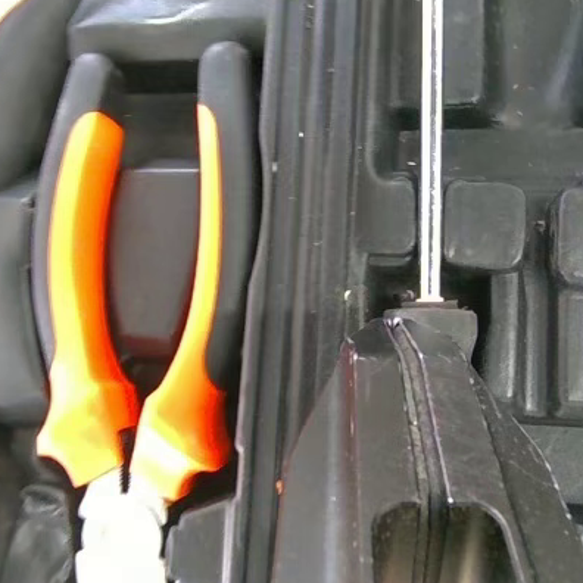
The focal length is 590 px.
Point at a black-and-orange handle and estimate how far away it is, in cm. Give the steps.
Pixel: (184, 440)
Opposite edges: (174, 500), (250, 59)
Size in the image = √((250 − 174)² + (500 − 59)²) = 448 px
Physical size ≈ 9.7 cm
Depth = focal length × physical size ÷ size in the image = 590 × 9.7 ÷ 448 = 12.8 cm
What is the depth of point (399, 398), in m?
0.071
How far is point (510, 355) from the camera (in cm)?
12.0
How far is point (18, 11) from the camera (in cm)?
13.9
